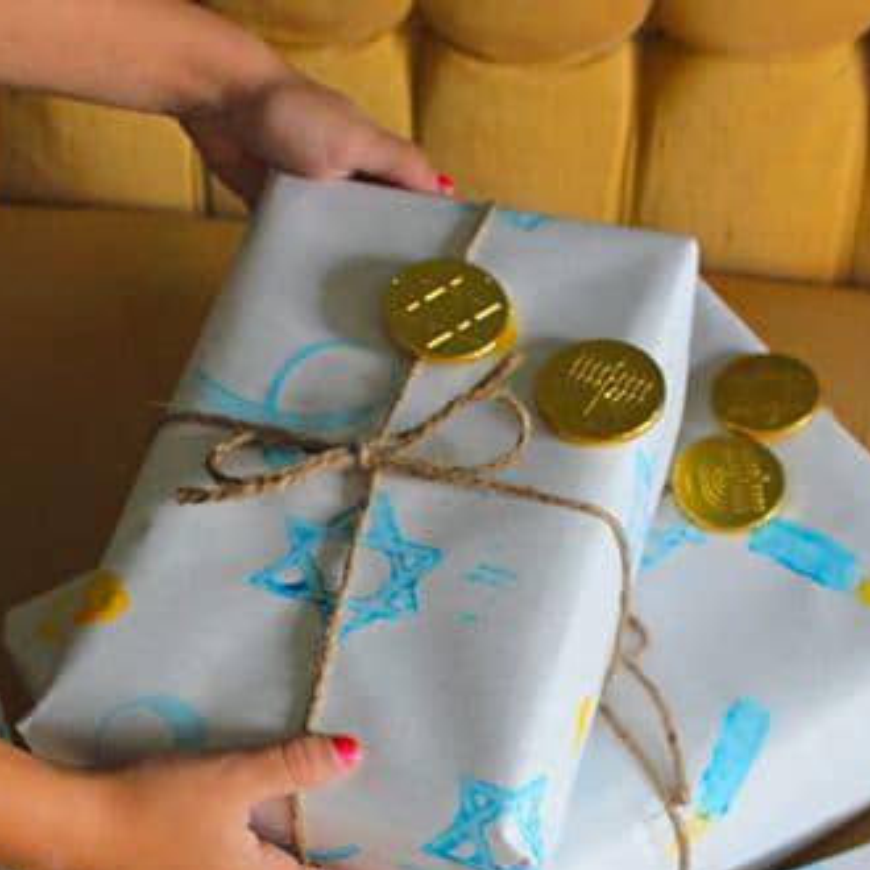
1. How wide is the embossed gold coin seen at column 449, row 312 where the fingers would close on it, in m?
0.038 m
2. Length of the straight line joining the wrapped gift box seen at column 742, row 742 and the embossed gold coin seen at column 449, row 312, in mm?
160 mm
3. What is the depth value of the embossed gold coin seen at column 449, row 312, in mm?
797 mm
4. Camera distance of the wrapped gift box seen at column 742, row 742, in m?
0.828 m
